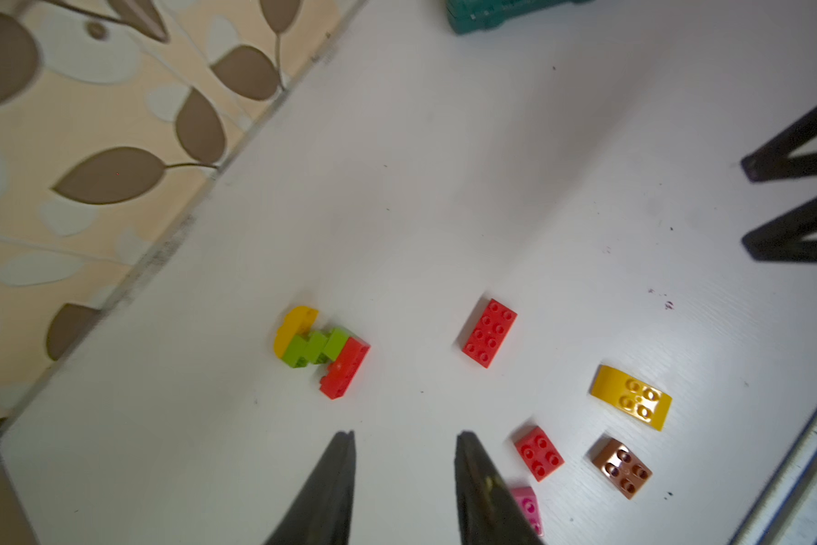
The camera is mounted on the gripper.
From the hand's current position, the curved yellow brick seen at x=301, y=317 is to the left.
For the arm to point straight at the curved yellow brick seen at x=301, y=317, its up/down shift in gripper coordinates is 12 cm down.
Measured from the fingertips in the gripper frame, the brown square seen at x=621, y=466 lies 20 cm right, 19 cm down and 11 cm forward.
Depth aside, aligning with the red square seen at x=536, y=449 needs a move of 13 cm right and 18 cm down.
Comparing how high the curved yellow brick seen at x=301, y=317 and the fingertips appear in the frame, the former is higher.
